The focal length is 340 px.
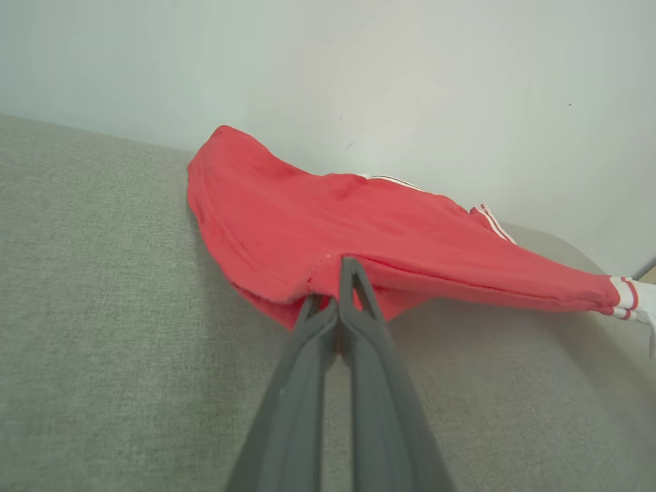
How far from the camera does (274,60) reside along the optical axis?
1.470ft

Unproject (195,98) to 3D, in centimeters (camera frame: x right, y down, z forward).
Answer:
(-17.7, -19.9, 45.2)

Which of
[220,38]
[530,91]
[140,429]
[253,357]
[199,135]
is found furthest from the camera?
[530,91]

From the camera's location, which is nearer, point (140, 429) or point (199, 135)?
point (140, 429)

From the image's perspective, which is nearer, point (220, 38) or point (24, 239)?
point (24, 239)

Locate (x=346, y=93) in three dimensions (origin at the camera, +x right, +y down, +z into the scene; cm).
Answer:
(2.9, -22.8, 49.9)

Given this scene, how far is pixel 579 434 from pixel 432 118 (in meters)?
0.485

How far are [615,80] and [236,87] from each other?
692mm

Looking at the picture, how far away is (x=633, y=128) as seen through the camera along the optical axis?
68.9 centimetres

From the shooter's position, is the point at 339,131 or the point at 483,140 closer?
the point at 339,131

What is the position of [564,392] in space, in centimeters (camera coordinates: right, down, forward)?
(19.9, 12.3, 26.1)

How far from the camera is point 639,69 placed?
0.597 metres

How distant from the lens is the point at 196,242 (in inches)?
9.02

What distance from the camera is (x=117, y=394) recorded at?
0.463ft

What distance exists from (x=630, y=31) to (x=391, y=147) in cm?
46.1

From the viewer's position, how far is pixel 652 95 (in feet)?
2.113

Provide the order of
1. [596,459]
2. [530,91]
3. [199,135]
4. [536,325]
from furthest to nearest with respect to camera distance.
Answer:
1. [530,91]
2. [199,135]
3. [536,325]
4. [596,459]

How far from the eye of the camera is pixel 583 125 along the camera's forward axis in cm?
64.9

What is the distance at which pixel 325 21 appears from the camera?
0.436 metres

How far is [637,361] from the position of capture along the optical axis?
1.163 ft

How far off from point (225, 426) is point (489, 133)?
2.120 feet

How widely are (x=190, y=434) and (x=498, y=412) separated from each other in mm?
197

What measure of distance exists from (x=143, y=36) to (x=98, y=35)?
49 mm
